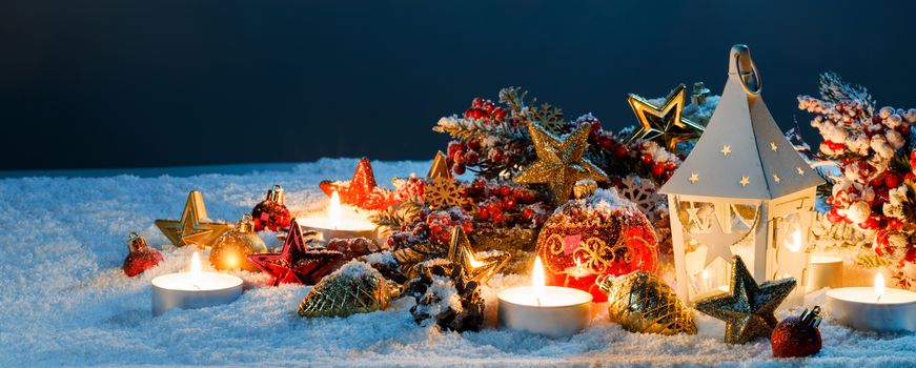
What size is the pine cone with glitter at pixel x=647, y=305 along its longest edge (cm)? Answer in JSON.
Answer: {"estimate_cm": 4.4}
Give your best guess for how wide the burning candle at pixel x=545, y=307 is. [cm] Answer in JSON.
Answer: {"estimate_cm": 3.8}
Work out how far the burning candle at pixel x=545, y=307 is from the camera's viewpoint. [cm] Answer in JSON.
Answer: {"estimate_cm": 58.4}
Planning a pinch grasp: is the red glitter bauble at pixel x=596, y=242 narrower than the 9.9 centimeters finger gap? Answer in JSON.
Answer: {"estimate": true}
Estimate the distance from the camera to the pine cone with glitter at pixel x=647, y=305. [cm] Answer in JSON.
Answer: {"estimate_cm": 58.4}
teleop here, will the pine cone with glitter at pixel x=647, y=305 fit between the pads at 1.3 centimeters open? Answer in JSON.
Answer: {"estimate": false}
